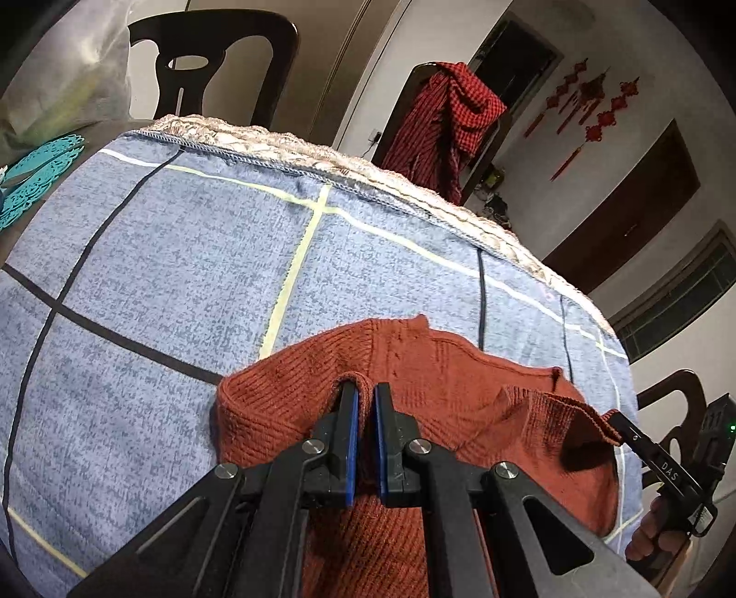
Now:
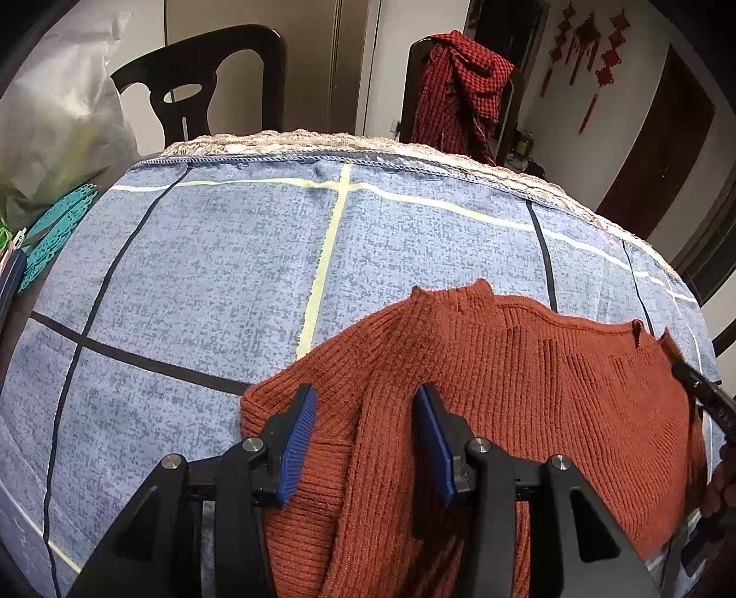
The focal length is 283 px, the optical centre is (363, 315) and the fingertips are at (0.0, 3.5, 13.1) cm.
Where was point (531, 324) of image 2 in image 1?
[458, 358]
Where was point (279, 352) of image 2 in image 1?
[245, 350]
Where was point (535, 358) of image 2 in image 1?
[458, 387]
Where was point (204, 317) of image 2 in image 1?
[180, 306]
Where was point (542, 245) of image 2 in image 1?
[481, 291]
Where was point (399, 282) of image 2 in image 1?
[352, 305]
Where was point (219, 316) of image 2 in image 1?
[194, 308]
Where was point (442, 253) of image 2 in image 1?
[392, 285]
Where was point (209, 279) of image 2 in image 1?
[188, 271]
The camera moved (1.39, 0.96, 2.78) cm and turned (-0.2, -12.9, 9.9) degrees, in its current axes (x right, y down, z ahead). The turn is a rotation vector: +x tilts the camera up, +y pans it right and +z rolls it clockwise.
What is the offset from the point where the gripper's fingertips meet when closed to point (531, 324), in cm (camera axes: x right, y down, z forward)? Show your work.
In image 1: (458, 358)
Lens distortion: significant, but it mostly cancels in the depth
Without the rotation = (458, 358) rotated by (0.2, 12.9, -9.9) degrees = (543, 337)
Shift in y = 337 − 324 = 13 px
Pixels from centre = 337 − 315 = 22 px
Depth = (focal length × move down − pixels from centre × move ahead) / shift = (283 × 0.96 − 22 × 2.78) / 13 = (271.68 − 61.16) / 13 = 210.52 / 13 = 16.2 cm
Right of the camera ≈ 11.0 cm
Down from the camera ≈ 0.6 cm
Offset = (right, down, depth) − fingertips = (11.0, 0.6, 16.2) − (0.0, 3.5, 13.1) = (11.0, -2.9, 3.1) cm
Would closing now pinch that exact spot? no
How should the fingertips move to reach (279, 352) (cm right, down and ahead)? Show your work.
In image 1: (245, 350)
Lens distortion: too large to triangulate
Estimated depth ≈ 13.8 cm
Right of the camera = (x − centre x) × depth / focal length = (279 − 363) × 13.8 / 283 = -4.1 cm
Down from the camera = (y − centre y) × depth / focal length = (352 − 315) × 13.8 / 283 = 1.8 cm
Offset = (right, down, depth) − fingertips = (-4.1, 1.8, 13.8) − (0.0, 3.5, 13.1) = (-4.1, -1.7, 0.7) cm
Would closing now pinch that exact spot? maybe
